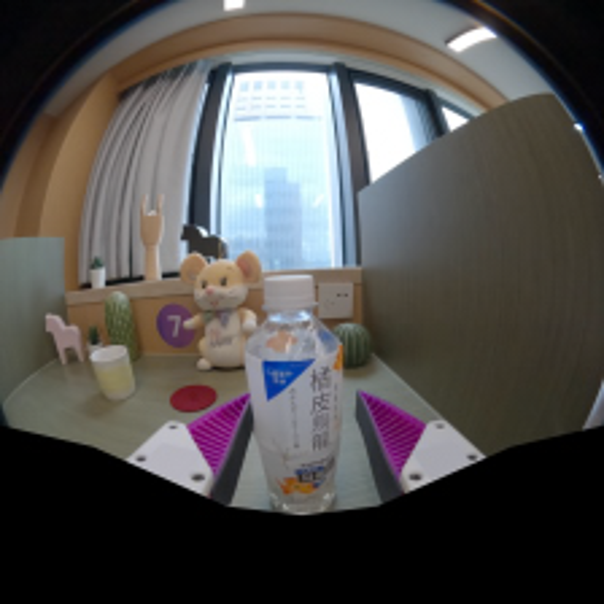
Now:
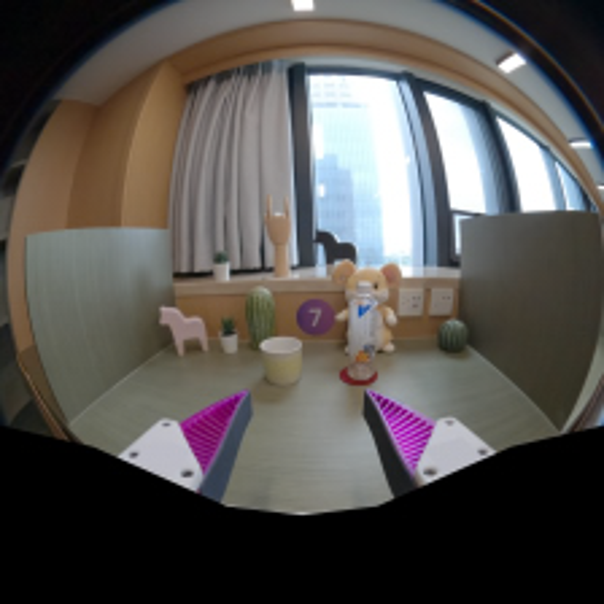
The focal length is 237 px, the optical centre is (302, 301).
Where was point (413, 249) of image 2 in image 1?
[334, 252]
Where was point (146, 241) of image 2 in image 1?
[42, 249]
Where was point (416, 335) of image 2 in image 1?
hidden
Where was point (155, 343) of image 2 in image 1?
[48, 351]
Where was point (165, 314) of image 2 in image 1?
[49, 322]
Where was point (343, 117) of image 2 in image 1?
[260, 113]
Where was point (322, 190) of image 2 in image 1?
[227, 190]
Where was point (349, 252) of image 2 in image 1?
[213, 247]
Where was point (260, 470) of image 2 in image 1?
out of view
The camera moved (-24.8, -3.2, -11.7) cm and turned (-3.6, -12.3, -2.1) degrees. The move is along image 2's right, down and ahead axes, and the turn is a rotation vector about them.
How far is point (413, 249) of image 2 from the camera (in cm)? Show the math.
Same point in image 1: (334, 252)
Lens distortion: too large to triangulate
Depth ≈ 129.7 cm
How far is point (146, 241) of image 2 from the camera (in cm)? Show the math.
Same point in image 1: (42, 249)
Lens distortion: too large to triangulate
Depth ≈ 59.4 cm
